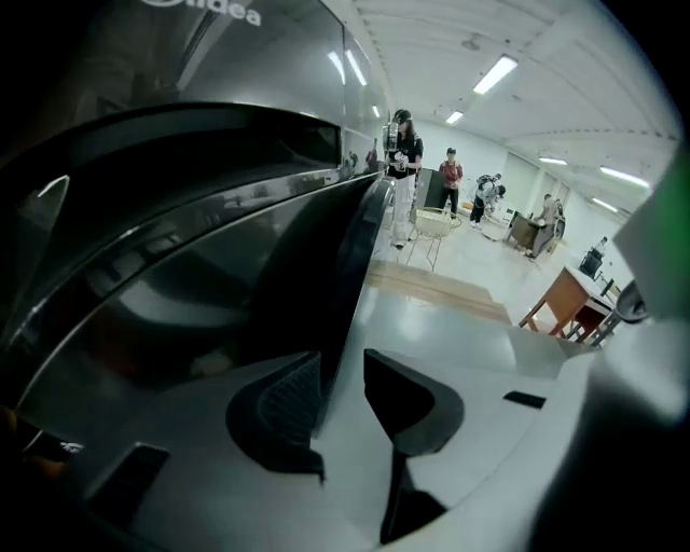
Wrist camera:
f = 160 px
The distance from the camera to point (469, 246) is 242.7 centimetres.
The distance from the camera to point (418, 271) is 154.0 centimetres.
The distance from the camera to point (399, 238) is 203.6 centimetres.
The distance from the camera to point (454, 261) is 199.1 centimetres.
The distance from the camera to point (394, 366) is 7.4 centimetres.
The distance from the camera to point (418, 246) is 219.2 centimetres.
